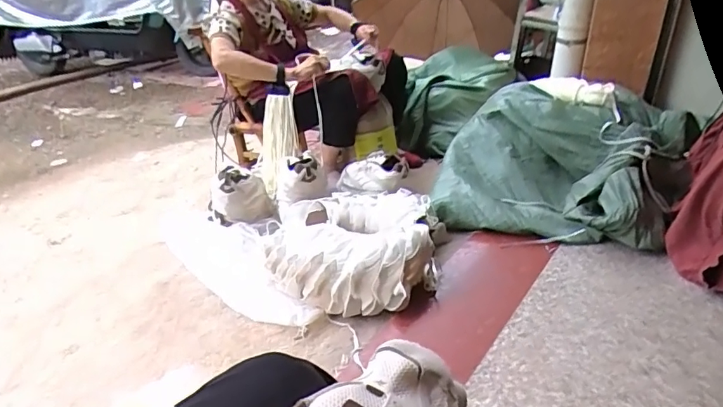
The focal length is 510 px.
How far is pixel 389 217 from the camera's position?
4.395ft

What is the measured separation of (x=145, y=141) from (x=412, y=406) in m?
2.62

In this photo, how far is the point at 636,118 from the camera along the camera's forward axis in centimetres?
138.2

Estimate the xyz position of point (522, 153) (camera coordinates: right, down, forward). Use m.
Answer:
(0.449, -0.139, 1.420)

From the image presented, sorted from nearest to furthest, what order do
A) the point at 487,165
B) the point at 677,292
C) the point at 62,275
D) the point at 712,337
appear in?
the point at 712,337
the point at 677,292
the point at 487,165
the point at 62,275

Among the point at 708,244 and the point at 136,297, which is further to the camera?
the point at 136,297

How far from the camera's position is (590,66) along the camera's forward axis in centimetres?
164.0

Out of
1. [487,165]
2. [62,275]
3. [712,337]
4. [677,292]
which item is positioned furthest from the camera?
[62,275]

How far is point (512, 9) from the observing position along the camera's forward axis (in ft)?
7.43

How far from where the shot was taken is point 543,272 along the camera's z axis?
3.976 feet

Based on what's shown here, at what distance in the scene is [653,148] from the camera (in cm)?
127.8

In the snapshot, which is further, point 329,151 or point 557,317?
point 329,151

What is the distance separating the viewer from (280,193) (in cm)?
151.7

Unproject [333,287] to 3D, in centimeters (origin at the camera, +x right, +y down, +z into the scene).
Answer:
(-6.2, 18.9, 114.5)

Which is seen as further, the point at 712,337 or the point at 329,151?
the point at 329,151

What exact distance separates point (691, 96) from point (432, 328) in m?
1.05

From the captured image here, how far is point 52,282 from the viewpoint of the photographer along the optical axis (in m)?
1.57

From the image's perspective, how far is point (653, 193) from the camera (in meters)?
1.30

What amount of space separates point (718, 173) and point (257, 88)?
1259 millimetres

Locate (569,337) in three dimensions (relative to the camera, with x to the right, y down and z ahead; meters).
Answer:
(0.425, 0.275, 1.041)

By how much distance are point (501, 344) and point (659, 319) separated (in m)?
0.34

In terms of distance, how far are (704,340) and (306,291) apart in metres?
0.85

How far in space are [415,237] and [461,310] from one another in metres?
0.21
